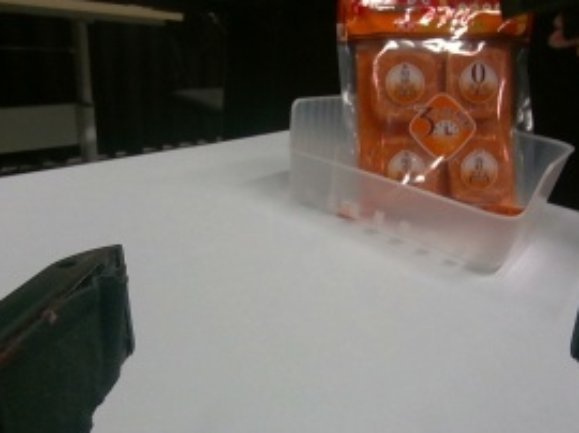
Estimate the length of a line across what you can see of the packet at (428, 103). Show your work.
Actual span ≈ 17.1 cm
Edges: (346, 103), (528, 103)
Apparent span = 528 - 346 = 182 px
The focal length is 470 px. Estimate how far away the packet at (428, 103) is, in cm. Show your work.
Distance from the camera = focal length × actual span / apparent span = 470 × 17.1 / 182 = 44.2 cm
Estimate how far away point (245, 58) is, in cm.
146.8
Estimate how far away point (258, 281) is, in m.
0.32
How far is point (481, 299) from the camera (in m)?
0.34
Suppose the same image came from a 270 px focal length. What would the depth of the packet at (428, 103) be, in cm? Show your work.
Distance from the camera = focal length × actual span / apparent span = 270 × 17.1 / 182 = 25.4 cm
